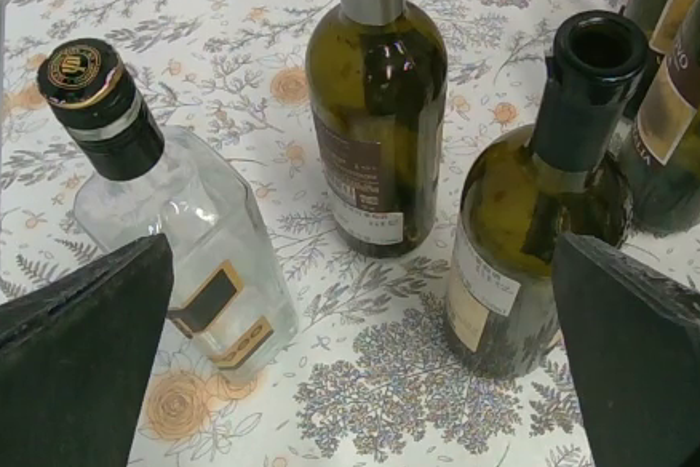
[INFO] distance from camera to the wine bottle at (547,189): 11 inches
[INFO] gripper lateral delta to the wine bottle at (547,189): right 3 inches
